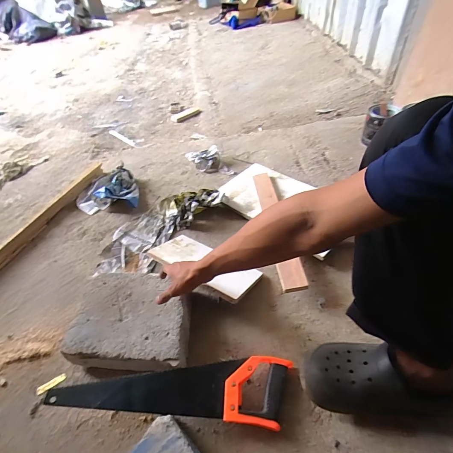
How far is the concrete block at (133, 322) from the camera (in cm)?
65.2
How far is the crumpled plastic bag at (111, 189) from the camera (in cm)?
101.1
